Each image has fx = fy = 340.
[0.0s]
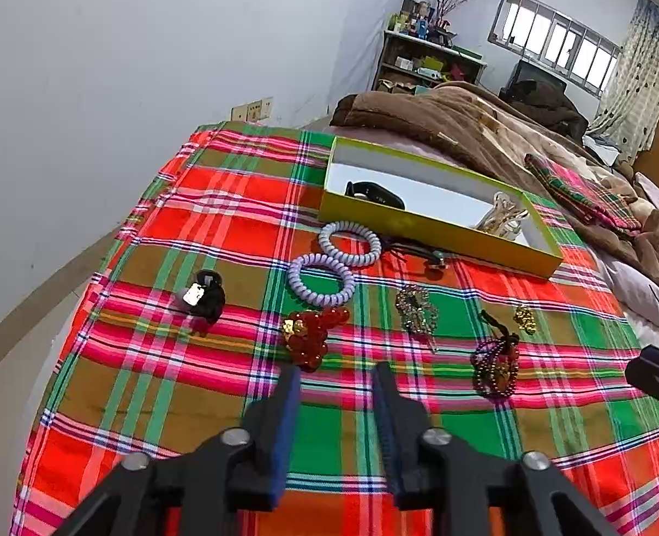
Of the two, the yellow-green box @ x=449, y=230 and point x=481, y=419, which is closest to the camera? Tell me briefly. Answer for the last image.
The closer one is point x=481, y=419.
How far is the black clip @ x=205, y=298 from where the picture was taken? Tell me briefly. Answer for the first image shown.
Looks like 20.9 centimeters.
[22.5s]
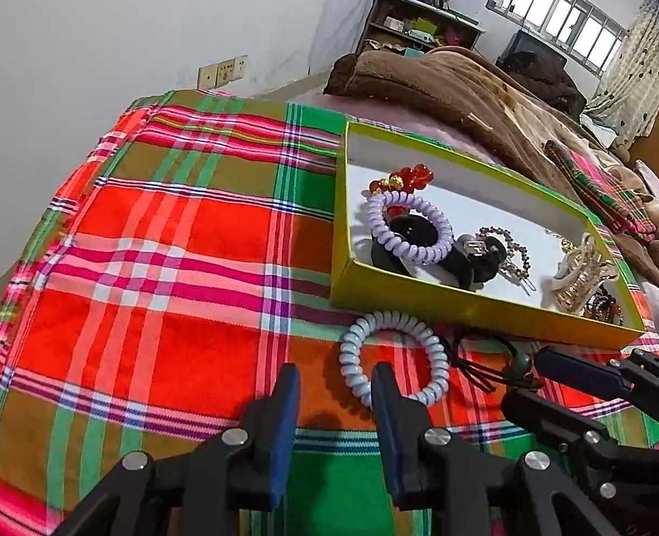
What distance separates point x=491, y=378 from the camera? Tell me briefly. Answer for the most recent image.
It's roughly 16.0 centimeters from the lens.
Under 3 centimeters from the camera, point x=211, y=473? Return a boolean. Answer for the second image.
false
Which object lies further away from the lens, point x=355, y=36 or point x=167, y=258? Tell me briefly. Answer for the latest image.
Probably point x=355, y=36.
